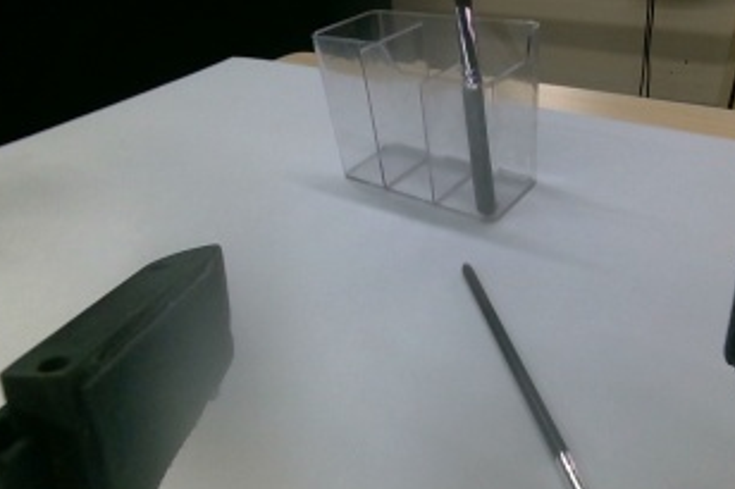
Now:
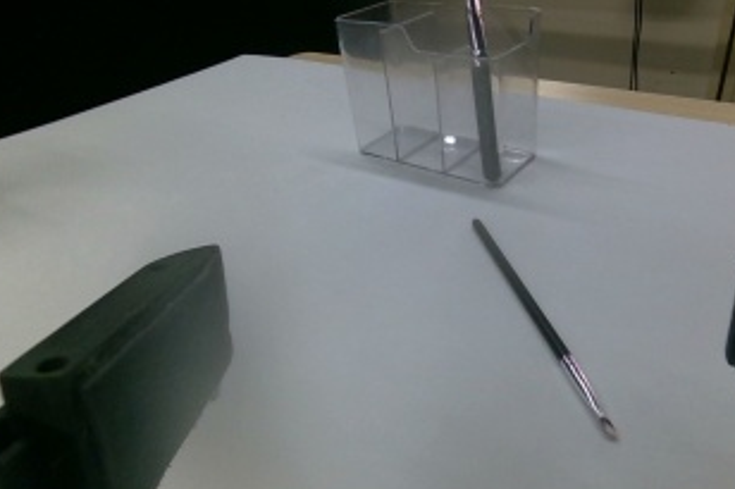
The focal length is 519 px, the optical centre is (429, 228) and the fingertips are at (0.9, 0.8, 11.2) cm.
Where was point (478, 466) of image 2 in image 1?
out of view
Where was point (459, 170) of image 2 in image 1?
[451, 200]
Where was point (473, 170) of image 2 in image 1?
[466, 201]
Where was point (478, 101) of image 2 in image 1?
[470, 129]
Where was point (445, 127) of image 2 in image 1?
[433, 153]
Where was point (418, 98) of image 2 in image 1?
[404, 122]
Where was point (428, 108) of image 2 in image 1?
[415, 132]
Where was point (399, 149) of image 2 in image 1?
[386, 174]
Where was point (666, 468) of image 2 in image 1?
out of view
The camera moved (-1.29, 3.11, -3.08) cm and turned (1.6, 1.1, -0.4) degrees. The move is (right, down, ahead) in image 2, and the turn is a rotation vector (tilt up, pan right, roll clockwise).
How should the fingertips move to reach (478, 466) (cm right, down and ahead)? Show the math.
Same point in image 1: out of view, so can't triangulate
Estimated depth ≈ 17.9 cm
Right of the camera = (x - centre x) * depth / focal length = (478 - 429) * 17.9 / 519 = 1.7 cm
Down from the camera = (y - centre y) * depth / focal length = (466 - 228) * 17.9 / 519 = 8.2 cm
From the fingertips = (right, down, depth) - fingertips = (1.7, 8.2, 17.9) - (0.9, 0.8, 11.2) = (0.8, 7.4, 6.7) cm
Between the fingers? no
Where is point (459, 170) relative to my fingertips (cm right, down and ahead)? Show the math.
Same point in image 1: (451, 200)
Lens distortion: small
Without the rotation = (451, 200) rotated by (-1.6, -1.1, 0.4) degrees = (441, 215)
Disparity in y = 215 - 170 = 45 px
Pixels from centre = 215 - 228 = -13 px
Depth = (focal length * move down - pixels from centre * move ahead) / disparity = (519 * 3.11 - (-13) * (-3.08)) / 45 = (1614.09 - 40.04) / 45 = 1574.05 / 45 = 35.0 cm
Right of the camera = (x - centre x) * depth / focal length = (459 - 429) * 35.0 / 519 = 2.0 cm
Down from the camera = (y - centre y) * depth / focal length = (170 - 228) * 35.0 / 519 = -3.9 cm
From the fingertips = (right, down, depth) - fingertips = (2.0, -3.9, 35.0) - (0.9, 0.8, 11.2) = (1.1, -4.7, 23.8) cm
Between the fingers? no
